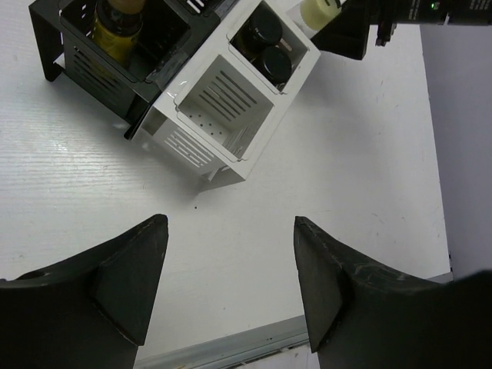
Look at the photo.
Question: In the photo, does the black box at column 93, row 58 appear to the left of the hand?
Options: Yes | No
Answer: Yes

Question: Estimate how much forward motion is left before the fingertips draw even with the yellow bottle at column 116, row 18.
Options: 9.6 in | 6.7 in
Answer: 6.7 in

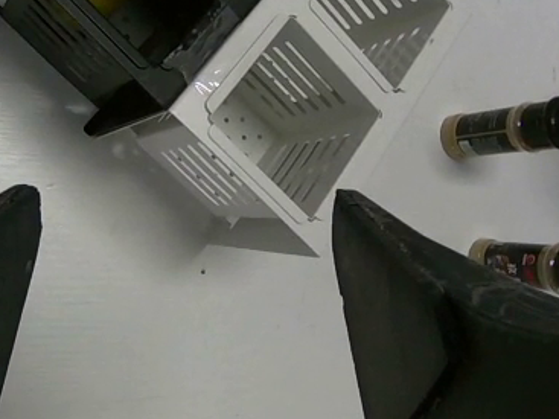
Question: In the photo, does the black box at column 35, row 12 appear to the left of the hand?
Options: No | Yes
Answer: Yes

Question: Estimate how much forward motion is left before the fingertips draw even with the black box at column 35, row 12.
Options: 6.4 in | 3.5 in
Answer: 6.4 in

